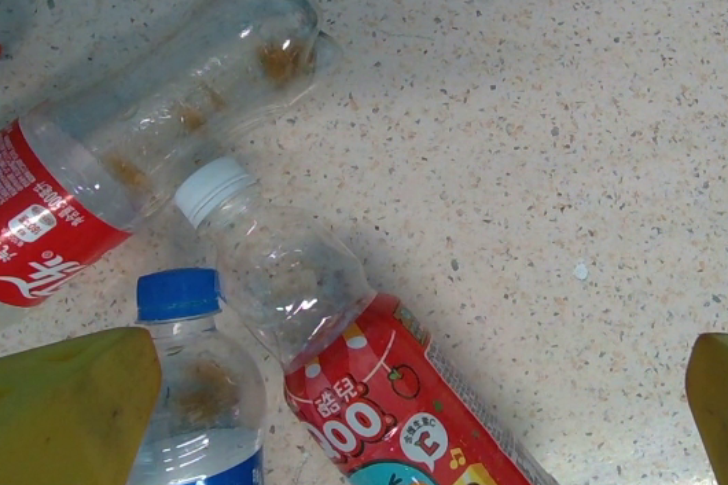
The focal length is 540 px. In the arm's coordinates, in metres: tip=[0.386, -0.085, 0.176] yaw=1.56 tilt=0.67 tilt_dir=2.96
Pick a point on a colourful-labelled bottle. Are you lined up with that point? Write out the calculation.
Colourful-labelled bottle: pixel (388, 386)
Where the gripper would land if lowered straight down: (382, 307)
Offset right in the image ≈ 0.002 m
Offset up in the image ≈ -0.026 m
Image right, in the arm's axes = (cos(yaw), sin(yaw)) = (cos(1.56), sin(1.56)) = (0.011, 1.000)
Image up, in the arm's axes = (-sin(yaw), cos(yaw)) = (-1.000, 0.011)
Move = offset right × image right + offset up × image up = 0.002 × (0.011, 1.000) + (-0.026) × (-1.000, 0.011) = (0.026, 0.002) m
New position = tip + move = (0.386, -0.085) + (0.026, 0.002) = (0.412, -0.083) m
Length of the move = √(0.026² + 0.002²) = 0.026 m
Lined up (within 0.02 m)? 0.026 ≥ 0.02, so no
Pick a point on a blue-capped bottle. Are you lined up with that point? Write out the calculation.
Blue-capped bottle: pixel (195, 386)
Where the gripper would land if lowered straight down: (382, 307)
Offset right in the image ≈ -0.069 m
Offset up in the image ≈ -0.029 m
Image right, in the arm's axes = (cos(yaw), sin(yaw)) = (cos(1.56), sin(1.56)) = (0.011, 1.000)
Image up, in the arm's axes = (-sin(yaw), cos(yaw)) = (-1.000, 0.011)
Move = offset right × image right + offset up × image up = -0.069 × (0.011, 1.000) + (-0.029) × (-1.000, 0.011) = (0.028, -0.069) m
New position = tip + move = (0.386, -0.085) + (0.028, -0.069) = (0.414, -0.154) m
Length of the move = √(0.028² + (-0.069)²) = 0.074 m
Lined up (within 0.02 m)? 0.074 ≥ 0.02, so no
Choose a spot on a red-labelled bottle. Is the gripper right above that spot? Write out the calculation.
Red-labelled bottle: pixel (154, 151)
Where the gripper would land if lowered straight down: (382, 307)
Offset right in the image ≈ -0.091 m
Offset up in the image ≈ 0.060 m
Image right, in the arm's axes = (cos(yaw), sin(yaw)) = (cos(1.56), sin(1.56)) = (0.011, 1.000)
Image up, in the arm's axes = (-sin(yaw), cos(yaw)) = (-1.000, 0.011)
Move = offset right × image right + offset up × image up = -0.091 × (0.011, 1.000) + 0.060 × (-1.000, 0.011) = (-0.061, -0.090) m
New position = tip + move = (0.386, -0.085) + (-0.061, -0.090) = (0.325, -0.175) m
Length of the move = √((-0.061)² + (-0.090)²) = 0.109 m
Lined up (within 0.02 m)? 0.109 ≥ 0.02, so no
